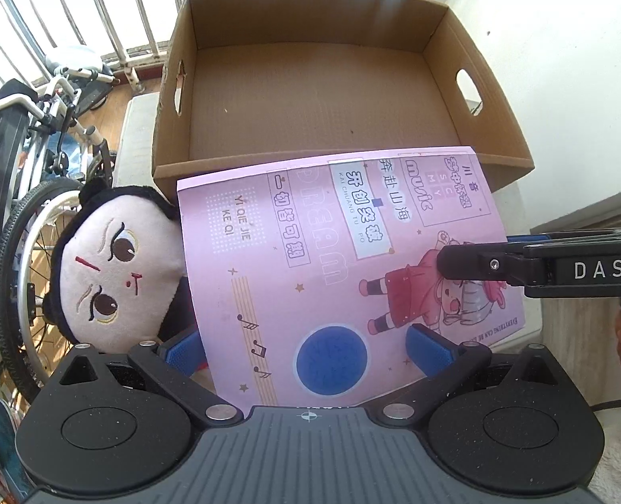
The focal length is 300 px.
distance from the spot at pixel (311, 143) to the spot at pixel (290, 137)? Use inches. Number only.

0.8

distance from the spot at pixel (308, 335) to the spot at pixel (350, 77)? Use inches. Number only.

11.9

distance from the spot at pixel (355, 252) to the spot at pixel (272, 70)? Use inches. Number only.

10.3

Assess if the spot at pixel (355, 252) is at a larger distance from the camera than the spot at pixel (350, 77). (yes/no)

no

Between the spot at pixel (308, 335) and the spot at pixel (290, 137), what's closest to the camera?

spot at pixel (308, 335)

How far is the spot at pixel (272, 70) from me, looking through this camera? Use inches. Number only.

11.4

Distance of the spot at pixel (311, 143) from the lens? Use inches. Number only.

11.3

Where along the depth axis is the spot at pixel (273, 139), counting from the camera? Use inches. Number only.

11.1

